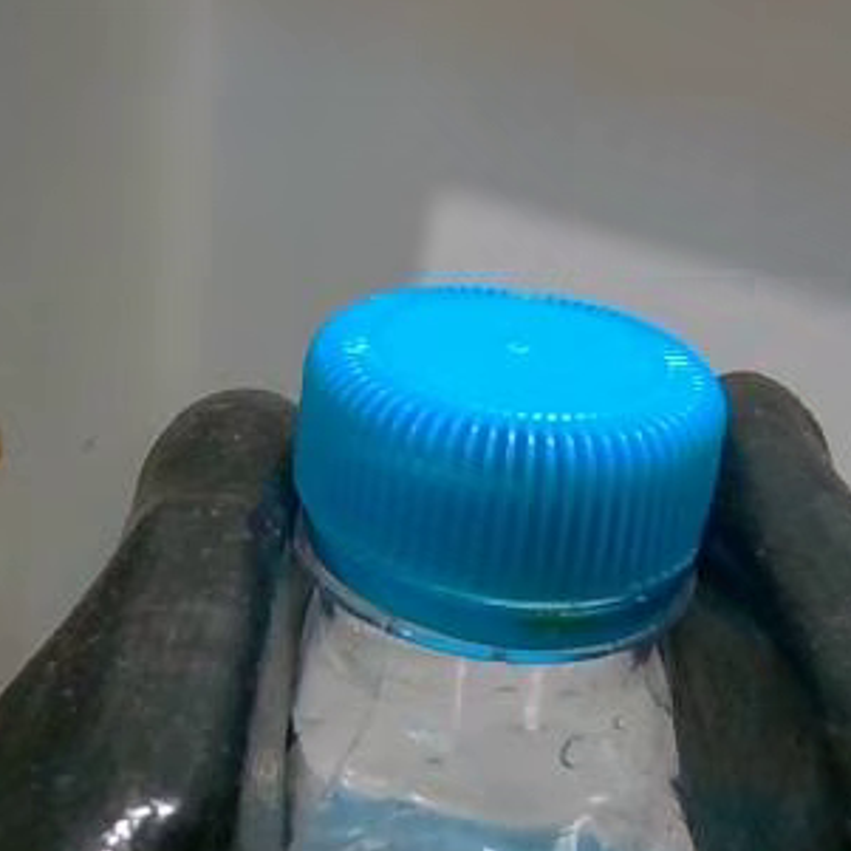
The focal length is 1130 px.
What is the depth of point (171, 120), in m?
0.261
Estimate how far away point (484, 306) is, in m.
0.086
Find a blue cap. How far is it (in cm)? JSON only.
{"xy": [513, 465], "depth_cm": 6.8}
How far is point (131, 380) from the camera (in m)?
0.291
